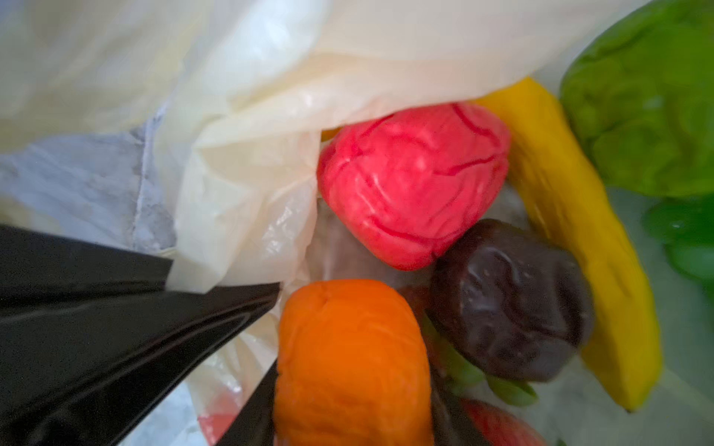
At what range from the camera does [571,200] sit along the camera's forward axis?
0.345ft

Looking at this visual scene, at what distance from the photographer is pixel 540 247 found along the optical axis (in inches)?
3.61

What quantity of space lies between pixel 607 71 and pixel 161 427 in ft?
0.855

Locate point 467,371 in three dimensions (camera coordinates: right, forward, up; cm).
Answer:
(5.3, 11.4, -6.4)

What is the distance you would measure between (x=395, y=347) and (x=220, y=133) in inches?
2.73

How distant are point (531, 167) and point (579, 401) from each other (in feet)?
0.365

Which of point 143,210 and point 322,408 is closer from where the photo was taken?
point 322,408

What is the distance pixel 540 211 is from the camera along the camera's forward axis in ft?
0.383

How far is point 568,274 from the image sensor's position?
88 millimetres

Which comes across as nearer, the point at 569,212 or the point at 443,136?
the point at 443,136

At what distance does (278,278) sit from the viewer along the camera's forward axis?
0.094 m

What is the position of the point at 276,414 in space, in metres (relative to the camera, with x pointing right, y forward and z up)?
(-0.020, 0.066, -0.048)

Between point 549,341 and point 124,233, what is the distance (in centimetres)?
21.8

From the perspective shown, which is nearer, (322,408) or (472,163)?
(322,408)

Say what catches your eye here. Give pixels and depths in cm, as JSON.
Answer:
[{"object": "strawberry", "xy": [498, 425], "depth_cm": 9.8}, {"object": "banana", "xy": [579, 216], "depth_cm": 10.4}, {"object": "bumpy red fruit", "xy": [409, 185], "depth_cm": 8.3}]

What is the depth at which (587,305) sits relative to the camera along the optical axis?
8.6cm

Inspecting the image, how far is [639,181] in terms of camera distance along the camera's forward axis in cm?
9.7

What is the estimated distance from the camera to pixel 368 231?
9.3 centimetres
